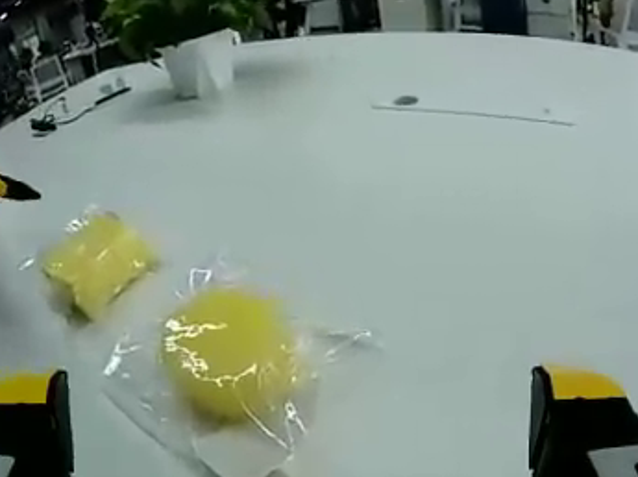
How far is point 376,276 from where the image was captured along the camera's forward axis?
0.924ft

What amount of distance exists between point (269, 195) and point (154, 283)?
149mm

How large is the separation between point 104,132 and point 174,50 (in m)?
0.23

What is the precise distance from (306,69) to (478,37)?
46.3 centimetres

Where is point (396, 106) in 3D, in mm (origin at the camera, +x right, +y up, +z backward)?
(114, 189, -533)

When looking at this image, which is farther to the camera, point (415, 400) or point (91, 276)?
point (91, 276)

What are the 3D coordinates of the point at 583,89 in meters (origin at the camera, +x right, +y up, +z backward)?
(0.446, 0.234, -0.505)

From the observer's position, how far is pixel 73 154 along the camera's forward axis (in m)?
0.64

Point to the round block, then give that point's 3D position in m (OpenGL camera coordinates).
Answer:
[230, 352], at (-0.047, -0.062, -0.199)

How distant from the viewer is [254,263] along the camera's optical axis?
315 millimetres

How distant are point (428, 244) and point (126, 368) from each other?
9.59 inches

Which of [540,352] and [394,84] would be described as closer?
[540,352]

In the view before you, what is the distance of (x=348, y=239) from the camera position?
32.0cm

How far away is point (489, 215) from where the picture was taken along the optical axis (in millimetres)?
313

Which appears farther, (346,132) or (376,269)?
(346,132)

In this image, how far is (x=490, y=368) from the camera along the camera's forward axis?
205 millimetres

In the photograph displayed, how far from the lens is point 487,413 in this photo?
0.18 m

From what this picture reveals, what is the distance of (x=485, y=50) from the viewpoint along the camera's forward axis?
736 mm
